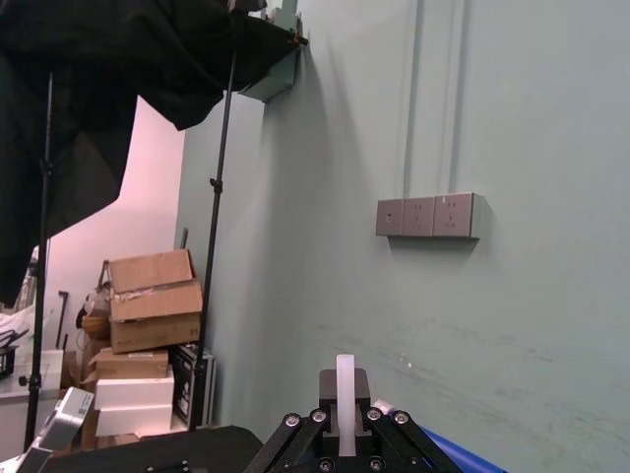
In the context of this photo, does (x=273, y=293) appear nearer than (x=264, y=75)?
No

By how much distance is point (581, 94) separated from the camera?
626 mm

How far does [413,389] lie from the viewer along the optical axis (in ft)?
2.781

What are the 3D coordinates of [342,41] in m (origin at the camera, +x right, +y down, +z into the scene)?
(0.071, -0.617, 1.184)

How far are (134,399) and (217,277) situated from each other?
616 millimetres

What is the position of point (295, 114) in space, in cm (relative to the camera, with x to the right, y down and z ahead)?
(-8.3, -45.6, 138.1)

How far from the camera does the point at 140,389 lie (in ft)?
5.248

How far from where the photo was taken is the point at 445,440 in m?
0.351

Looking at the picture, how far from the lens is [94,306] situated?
1.790m

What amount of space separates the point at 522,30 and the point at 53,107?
1.193m

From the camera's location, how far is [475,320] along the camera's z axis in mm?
742

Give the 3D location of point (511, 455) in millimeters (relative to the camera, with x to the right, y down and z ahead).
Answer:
(332, 368, 663)

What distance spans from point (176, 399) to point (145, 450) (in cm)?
108.2

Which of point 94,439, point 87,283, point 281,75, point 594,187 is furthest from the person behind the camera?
point 87,283

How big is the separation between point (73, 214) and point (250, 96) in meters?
0.800

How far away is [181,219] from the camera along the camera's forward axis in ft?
8.095

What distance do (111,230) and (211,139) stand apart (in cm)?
87.9

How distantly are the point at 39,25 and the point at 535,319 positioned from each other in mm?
1262

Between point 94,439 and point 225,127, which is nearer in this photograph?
point 225,127

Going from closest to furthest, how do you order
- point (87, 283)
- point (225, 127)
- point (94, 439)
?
1. point (225, 127)
2. point (94, 439)
3. point (87, 283)

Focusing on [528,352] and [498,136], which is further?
[498,136]

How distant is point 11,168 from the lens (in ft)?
3.303

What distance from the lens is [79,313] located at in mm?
2182
